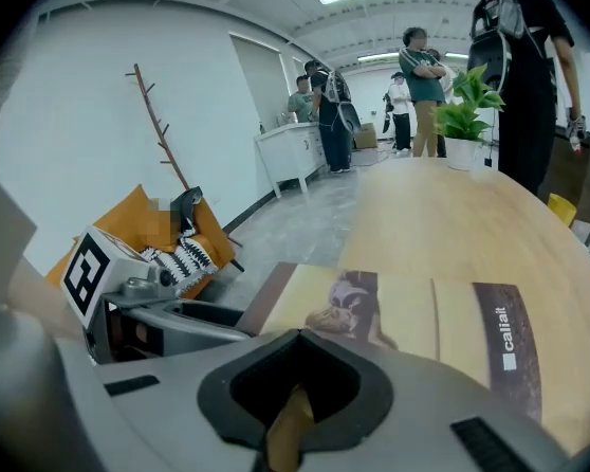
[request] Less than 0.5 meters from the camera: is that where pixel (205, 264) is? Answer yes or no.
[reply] No
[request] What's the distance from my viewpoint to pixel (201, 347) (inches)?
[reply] Looks like 3.3 inches.
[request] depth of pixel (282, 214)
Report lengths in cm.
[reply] 161.7 centimeters or so.
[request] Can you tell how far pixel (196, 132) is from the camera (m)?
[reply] The depth is 1.238 meters.
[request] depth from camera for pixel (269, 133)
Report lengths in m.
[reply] Somewhere near 1.697 meters.
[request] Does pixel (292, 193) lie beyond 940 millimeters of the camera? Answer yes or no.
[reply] Yes
